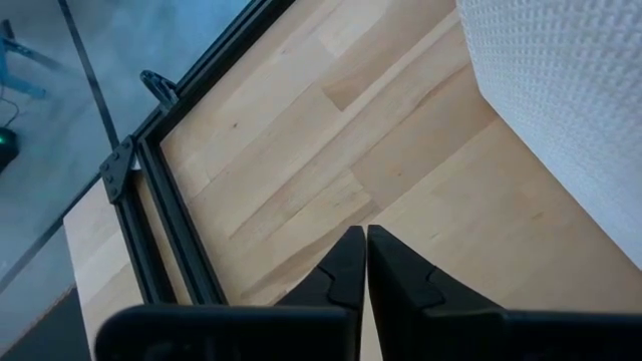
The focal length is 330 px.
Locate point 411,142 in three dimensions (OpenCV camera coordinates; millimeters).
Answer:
(69, -32, 257)

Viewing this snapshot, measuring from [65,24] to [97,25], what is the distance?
518 mm

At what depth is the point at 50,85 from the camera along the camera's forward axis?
2.635 metres

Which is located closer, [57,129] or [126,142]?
[126,142]

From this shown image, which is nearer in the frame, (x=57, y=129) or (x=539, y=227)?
(x=539, y=227)

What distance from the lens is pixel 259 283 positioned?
0.287m

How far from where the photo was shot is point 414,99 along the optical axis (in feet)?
0.869

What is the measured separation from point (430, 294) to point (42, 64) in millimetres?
3802

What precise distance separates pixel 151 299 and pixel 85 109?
8.546ft

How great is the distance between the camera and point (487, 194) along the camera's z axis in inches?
8.87

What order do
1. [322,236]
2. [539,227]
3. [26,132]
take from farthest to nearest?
[26,132]
[322,236]
[539,227]

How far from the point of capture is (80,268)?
40.5 centimetres

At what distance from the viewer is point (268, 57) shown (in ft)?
1.140

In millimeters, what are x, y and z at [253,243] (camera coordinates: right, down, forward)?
(-65, 55, 300)

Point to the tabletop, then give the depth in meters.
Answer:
(150, 201), 0.372 meters

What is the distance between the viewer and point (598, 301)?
18.7 centimetres

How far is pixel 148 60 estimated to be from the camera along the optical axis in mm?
2104

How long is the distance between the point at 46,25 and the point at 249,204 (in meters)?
3.822
